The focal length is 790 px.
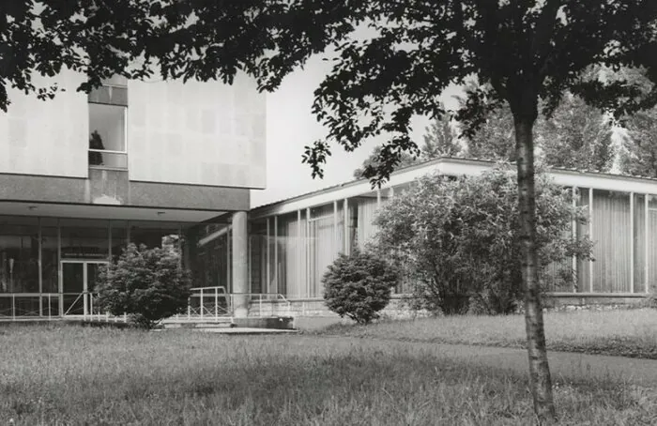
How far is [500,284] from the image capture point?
731 inches

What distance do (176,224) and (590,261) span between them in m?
14.5

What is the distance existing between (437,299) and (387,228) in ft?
7.09

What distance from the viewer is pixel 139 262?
18000 mm

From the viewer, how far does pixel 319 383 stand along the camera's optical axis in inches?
287

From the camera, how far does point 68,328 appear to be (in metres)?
17.3

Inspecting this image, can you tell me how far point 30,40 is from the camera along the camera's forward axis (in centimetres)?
600

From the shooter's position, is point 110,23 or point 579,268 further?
point 579,268

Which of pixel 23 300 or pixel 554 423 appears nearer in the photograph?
pixel 554 423

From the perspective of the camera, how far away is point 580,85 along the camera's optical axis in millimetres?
6910

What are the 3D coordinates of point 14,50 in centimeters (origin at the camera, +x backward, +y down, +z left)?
(-578, -119, 230)

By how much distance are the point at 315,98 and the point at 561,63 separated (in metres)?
2.05

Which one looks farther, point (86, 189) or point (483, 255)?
point (86, 189)

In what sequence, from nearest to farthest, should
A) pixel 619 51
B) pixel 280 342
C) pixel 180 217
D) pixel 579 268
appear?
pixel 619 51 < pixel 280 342 < pixel 579 268 < pixel 180 217

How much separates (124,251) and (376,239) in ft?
20.8

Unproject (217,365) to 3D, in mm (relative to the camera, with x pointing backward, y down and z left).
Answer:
(-9055, 1750, 1276)

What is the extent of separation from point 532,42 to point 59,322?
61.0 feet

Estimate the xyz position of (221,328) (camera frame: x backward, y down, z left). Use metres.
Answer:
(-22.59, 3.32, 3.05)

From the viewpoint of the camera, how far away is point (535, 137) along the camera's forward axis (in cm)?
4088

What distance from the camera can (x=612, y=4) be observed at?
5.77 m

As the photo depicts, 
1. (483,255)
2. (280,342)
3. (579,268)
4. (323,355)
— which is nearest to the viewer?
(323,355)

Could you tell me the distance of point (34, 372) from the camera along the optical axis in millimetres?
8805

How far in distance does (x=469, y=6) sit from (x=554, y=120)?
34.7 m
